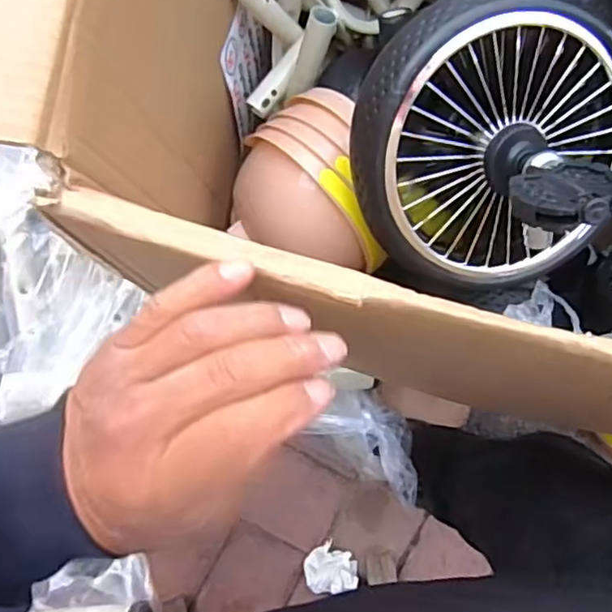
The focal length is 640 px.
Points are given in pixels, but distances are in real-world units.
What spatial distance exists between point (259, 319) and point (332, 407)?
416mm

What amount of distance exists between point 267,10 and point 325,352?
0.449 m

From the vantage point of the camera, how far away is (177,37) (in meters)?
0.453

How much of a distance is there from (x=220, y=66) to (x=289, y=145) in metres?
0.126

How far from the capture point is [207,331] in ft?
0.869

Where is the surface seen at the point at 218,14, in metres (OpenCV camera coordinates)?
(-0.075, -0.263, 0.563)

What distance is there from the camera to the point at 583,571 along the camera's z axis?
1.342ft

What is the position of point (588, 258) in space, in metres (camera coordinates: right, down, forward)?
(0.336, -0.058, 0.705)

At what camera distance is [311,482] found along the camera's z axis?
2.661 ft

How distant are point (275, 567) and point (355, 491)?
5.02 inches

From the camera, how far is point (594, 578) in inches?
15.71

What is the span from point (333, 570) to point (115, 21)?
65.4cm

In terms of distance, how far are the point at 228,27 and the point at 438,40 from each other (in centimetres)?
25.6

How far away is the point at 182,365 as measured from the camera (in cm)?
26.6

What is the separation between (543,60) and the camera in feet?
1.442

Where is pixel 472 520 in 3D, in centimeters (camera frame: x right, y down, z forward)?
(16.3, 20.1, 61.0)

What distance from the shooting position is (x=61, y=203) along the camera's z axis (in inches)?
11.71

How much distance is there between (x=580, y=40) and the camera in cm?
43.4
